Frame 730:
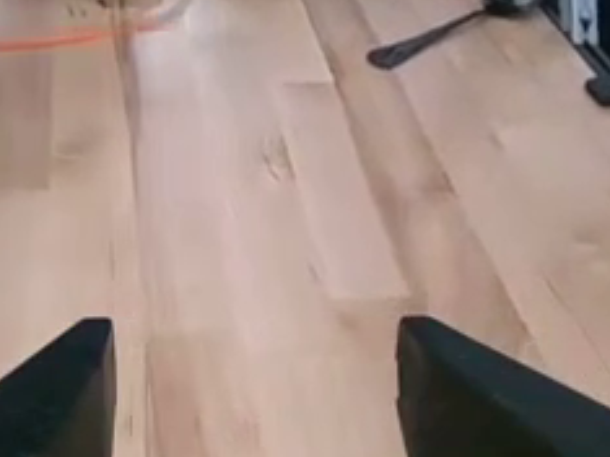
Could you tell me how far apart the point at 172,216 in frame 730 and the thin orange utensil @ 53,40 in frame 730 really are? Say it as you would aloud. One hundred ninety millimetres.
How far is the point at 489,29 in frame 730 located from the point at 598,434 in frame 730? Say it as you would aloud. Six hundred eighteen millimetres.
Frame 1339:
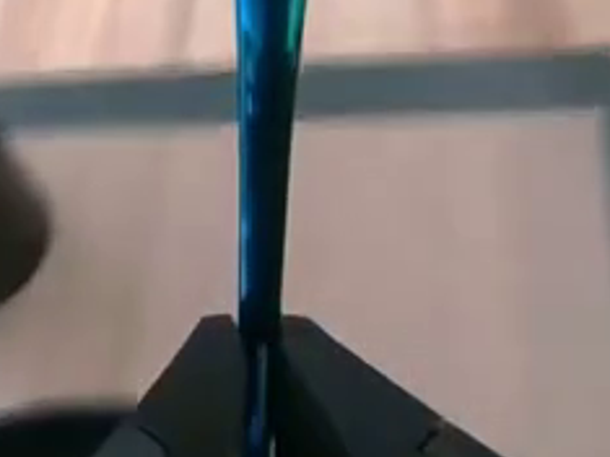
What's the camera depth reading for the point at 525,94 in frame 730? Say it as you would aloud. Six hundred millimetres.
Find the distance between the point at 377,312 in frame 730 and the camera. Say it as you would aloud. Four hundred twenty-two millimetres.
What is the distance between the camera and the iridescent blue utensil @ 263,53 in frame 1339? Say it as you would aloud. Eighty-four millimetres.
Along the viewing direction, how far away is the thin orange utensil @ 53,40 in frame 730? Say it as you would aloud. Five hundred fifty-two millimetres.
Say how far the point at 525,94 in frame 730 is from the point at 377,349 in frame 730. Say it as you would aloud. Two hundred seventy-one millimetres.
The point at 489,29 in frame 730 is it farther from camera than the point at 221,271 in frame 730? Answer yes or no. Yes.
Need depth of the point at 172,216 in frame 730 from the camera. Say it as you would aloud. Four hundred forty-five millimetres.
